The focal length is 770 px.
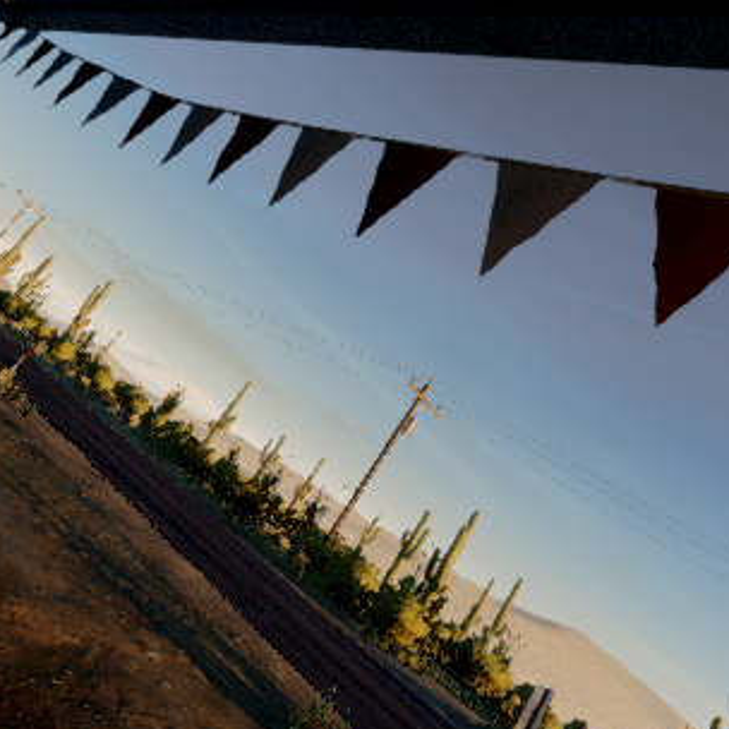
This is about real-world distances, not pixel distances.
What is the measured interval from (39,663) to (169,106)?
410cm

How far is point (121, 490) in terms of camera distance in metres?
15.0

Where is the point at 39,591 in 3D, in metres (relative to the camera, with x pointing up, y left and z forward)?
(-1.90, 2.85, 6.93)

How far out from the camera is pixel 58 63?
489 centimetres

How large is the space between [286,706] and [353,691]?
151 inches

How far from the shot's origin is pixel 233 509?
29.1 m

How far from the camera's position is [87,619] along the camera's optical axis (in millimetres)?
7153

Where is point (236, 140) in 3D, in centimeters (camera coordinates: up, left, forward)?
(102, 59, 333)

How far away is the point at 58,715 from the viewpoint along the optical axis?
17.2 ft

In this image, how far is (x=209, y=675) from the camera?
8.38m

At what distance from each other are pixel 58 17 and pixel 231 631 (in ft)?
26.9

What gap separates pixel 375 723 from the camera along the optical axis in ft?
39.6

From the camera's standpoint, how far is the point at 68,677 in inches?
231

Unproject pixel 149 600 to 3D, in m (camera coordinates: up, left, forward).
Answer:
(-2.60, 2.50, 9.27)

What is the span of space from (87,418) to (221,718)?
19431 mm

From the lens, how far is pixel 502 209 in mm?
2325

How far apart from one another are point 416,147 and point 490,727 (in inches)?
844

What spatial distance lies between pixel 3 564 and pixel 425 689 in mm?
17461
